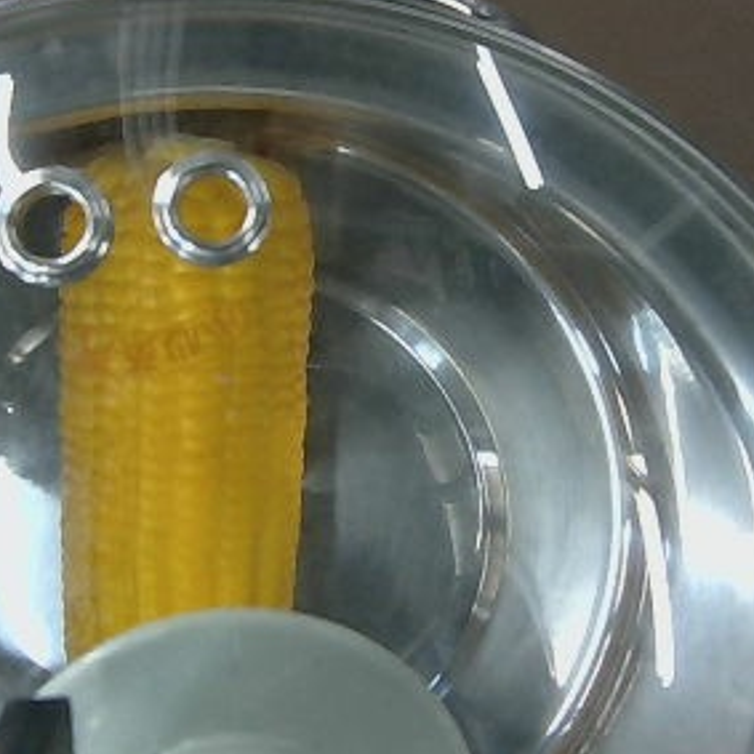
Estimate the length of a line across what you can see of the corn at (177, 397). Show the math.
True size ≈ 4.8 cm
Opposite edges: (62, 395), (305, 401)
Size in pixels = sqrt((305 - 62)^2 + (401 - 395)^2) = 243 px
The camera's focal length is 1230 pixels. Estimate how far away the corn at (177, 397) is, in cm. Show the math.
Depth = focal length * true size / size in pixels = 1230 * 4.8 / 243 = 24.3 cm
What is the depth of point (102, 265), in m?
0.232
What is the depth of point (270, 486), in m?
0.249
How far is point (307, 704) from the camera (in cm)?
16.3
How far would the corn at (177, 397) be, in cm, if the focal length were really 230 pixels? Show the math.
Depth = focal length * true size / size in pixels = 230 * 4.8 / 243 = 4.5 cm
